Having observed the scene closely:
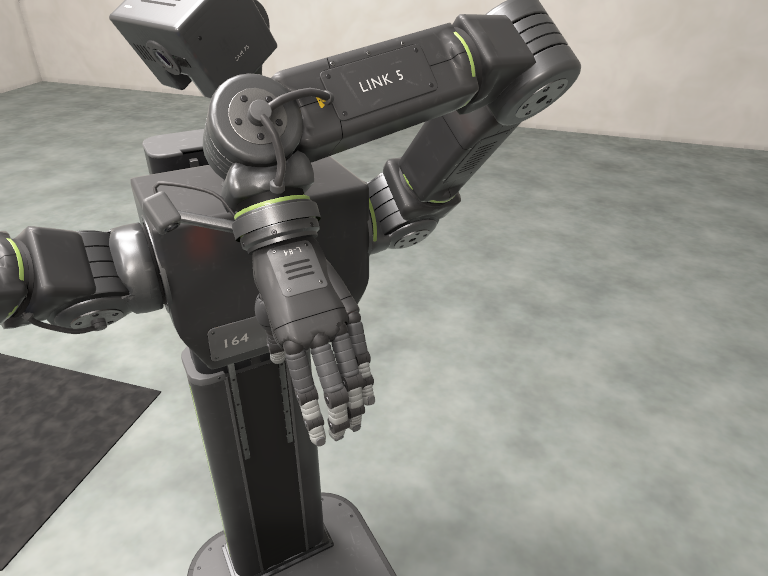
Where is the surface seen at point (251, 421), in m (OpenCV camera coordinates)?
(-0.251, 0.253, 1.073)

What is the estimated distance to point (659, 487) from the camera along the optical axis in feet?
6.076

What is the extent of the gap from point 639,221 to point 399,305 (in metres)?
1.772

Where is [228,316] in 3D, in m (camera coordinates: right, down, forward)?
(-0.195, 0.036, 0.711)

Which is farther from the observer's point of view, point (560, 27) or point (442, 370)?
point (560, 27)

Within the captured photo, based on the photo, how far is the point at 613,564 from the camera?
162.8 centimetres

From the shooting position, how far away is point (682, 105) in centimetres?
462.8

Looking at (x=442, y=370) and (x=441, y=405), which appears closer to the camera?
(x=441, y=405)

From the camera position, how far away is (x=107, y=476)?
1.862 m

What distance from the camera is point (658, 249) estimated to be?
3.203m

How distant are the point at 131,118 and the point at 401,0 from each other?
2628 mm

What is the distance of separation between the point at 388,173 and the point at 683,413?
1.884m

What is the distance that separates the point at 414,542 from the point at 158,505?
31.69 inches

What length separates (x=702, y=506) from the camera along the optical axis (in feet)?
5.884

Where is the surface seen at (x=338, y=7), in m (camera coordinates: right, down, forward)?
(-0.400, -2.468, 4.984)

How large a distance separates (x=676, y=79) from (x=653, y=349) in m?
3.086

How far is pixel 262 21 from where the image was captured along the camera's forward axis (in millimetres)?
580

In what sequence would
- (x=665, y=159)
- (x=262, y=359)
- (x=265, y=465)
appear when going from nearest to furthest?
(x=262, y=359) → (x=265, y=465) → (x=665, y=159)

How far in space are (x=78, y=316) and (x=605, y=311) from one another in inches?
97.93

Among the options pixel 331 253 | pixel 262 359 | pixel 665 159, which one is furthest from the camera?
pixel 665 159

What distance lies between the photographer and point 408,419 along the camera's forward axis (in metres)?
2.090

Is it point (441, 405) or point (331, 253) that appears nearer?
point (331, 253)

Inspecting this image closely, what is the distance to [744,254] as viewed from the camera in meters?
3.167
